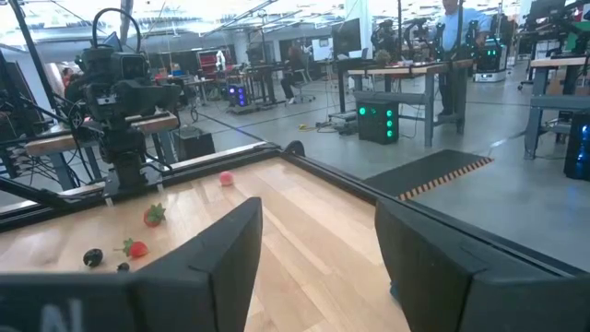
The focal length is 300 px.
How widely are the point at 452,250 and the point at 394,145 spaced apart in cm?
345.2

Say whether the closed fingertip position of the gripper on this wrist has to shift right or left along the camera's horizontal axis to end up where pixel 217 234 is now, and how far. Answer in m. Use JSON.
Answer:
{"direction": "left", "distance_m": 0.030}

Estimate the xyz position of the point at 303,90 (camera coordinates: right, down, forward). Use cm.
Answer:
(13.6, -127.4, 511.3)

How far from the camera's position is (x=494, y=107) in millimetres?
4155

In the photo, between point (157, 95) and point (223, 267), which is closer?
point (223, 267)

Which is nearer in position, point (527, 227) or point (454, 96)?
point (527, 227)

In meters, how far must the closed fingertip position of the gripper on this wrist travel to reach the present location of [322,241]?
0.33

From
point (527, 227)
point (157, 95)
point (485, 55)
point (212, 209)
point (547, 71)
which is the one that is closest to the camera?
point (157, 95)

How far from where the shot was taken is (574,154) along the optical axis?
238.4 cm

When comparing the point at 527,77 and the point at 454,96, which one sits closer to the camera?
the point at 454,96

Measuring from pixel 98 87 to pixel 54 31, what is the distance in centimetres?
418.4

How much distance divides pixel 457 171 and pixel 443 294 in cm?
294.1

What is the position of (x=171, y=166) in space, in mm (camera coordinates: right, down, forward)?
(-315, 1, 758)

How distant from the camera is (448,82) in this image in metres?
3.37

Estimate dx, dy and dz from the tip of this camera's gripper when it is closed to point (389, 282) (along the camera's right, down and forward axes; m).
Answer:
(0.095, 0.112, 0.227)

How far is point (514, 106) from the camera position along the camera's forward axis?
4050 mm

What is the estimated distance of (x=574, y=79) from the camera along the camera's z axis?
7.945 ft

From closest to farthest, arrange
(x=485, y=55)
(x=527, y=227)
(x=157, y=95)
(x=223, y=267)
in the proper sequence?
1. (x=223, y=267)
2. (x=157, y=95)
3. (x=527, y=227)
4. (x=485, y=55)

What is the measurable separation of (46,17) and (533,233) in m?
5.09

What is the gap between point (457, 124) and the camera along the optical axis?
355.6 centimetres

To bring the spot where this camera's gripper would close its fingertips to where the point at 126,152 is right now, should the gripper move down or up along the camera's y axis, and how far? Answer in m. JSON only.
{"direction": "up", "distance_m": 0.048}

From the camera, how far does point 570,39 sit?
2371 mm

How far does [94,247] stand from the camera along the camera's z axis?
1.610 ft

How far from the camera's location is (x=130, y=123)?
655 mm

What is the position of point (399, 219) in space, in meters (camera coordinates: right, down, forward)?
(0.030, 0.015, 0.086)

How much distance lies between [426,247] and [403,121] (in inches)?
159.04

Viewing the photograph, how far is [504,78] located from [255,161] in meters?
5.64
